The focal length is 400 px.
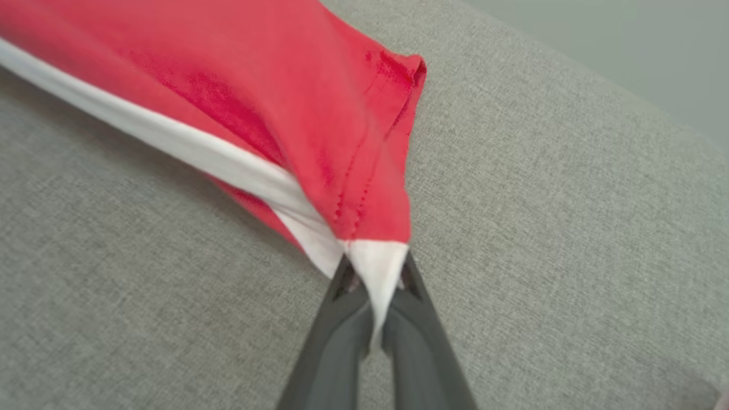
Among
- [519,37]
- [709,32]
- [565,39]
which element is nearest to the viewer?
[519,37]

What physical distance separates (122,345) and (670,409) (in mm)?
196

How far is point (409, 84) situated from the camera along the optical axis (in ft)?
0.633

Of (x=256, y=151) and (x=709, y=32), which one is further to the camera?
(x=709, y=32)

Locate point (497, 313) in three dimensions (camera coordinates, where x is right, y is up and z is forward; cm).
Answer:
(5.0, -4.1, 15.1)

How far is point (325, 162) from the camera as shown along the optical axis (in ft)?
0.432

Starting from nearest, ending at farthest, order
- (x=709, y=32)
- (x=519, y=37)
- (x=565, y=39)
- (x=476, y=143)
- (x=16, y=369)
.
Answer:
(x=16, y=369) < (x=476, y=143) < (x=519, y=37) < (x=709, y=32) < (x=565, y=39)

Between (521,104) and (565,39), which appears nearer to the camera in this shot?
(521,104)

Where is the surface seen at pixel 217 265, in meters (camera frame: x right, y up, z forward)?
(-0.052, -0.022, 0.140)

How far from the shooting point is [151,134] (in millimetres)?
140

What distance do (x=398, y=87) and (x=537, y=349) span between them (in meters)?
0.127

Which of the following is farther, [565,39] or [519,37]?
[565,39]

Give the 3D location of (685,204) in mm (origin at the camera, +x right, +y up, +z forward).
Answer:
(166, 0, 204)

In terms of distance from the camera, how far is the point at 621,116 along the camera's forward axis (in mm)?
233

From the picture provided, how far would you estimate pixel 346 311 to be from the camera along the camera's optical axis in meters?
0.077

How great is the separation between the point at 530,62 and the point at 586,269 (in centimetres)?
13.4

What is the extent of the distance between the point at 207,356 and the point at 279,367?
23mm

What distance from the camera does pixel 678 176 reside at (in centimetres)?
21.5

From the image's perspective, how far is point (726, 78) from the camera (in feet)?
1.487

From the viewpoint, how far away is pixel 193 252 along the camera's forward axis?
141mm

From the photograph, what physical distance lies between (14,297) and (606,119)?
0.927ft

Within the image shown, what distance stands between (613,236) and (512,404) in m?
0.094

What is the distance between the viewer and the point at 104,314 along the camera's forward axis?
0.416ft
